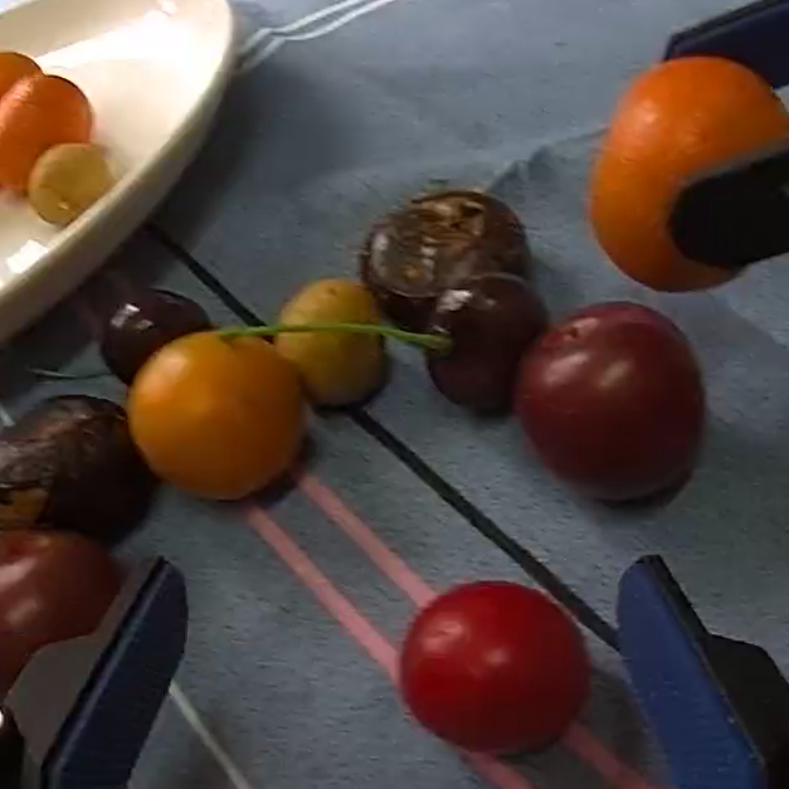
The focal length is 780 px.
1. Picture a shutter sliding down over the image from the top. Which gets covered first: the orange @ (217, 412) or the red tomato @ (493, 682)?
the orange
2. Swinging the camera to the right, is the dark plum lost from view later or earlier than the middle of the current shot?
later
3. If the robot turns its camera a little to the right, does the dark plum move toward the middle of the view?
yes
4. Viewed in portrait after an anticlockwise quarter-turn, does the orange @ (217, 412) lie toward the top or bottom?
bottom
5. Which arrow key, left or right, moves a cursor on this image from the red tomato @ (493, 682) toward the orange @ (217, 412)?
left
